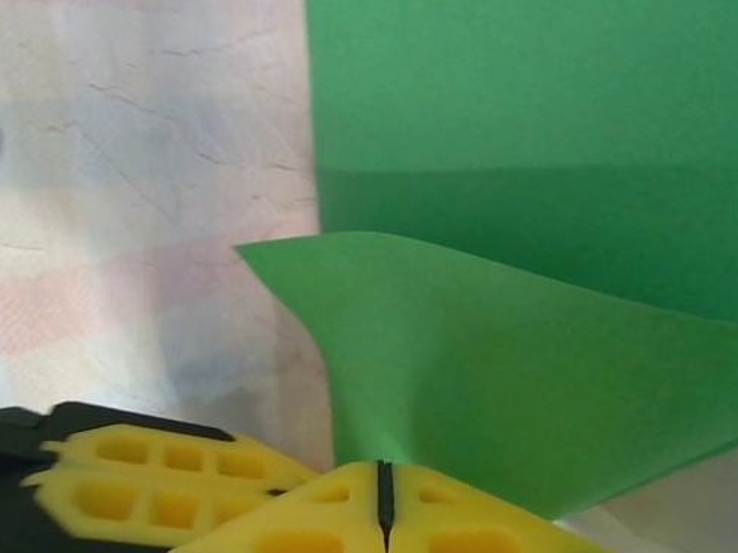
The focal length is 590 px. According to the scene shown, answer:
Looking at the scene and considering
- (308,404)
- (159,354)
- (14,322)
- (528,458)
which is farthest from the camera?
(14,322)

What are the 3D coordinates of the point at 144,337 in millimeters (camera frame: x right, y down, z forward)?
(-71, 19, 187)

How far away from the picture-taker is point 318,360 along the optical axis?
12.6 cm

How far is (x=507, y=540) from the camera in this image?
0.069 metres

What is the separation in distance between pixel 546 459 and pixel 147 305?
0.133 metres

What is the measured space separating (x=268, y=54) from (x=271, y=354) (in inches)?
2.62

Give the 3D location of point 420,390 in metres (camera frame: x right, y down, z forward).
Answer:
(0.009, 0.020, 0.102)

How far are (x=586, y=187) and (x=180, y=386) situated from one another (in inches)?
5.45

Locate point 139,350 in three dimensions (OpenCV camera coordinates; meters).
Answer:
(-0.075, 0.024, 0.192)

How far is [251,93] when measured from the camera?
0.121m

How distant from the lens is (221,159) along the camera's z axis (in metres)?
0.134

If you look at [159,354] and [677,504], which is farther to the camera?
[159,354]

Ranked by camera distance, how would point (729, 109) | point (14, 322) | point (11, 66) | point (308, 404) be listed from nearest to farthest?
1. point (729, 109)
2. point (308, 404)
3. point (11, 66)
4. point (14, 322)

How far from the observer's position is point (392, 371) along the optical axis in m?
0.106

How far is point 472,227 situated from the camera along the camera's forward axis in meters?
0.091

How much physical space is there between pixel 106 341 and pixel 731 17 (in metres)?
0.205

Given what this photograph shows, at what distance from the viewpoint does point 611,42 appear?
71 millimetres

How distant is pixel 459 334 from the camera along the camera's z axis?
0.092 metres

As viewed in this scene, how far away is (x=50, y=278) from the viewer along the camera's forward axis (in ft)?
0.779

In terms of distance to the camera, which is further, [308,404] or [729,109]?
[308,404]

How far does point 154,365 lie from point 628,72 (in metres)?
0.161

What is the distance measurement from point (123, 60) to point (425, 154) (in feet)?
0.337

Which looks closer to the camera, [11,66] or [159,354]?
[159,354]
